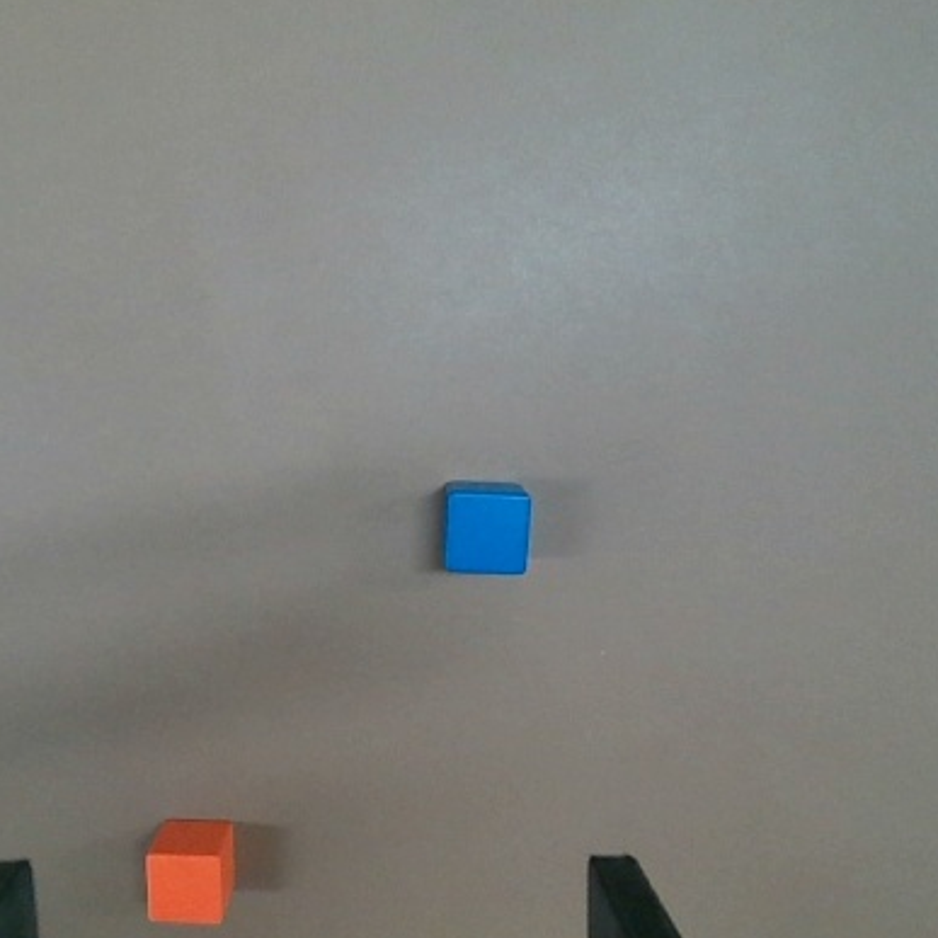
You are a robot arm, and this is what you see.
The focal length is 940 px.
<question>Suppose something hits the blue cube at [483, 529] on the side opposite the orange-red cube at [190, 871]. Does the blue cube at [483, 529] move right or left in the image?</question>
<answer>left</answer>
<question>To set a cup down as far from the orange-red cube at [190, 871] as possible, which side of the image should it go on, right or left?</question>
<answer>right</answer>
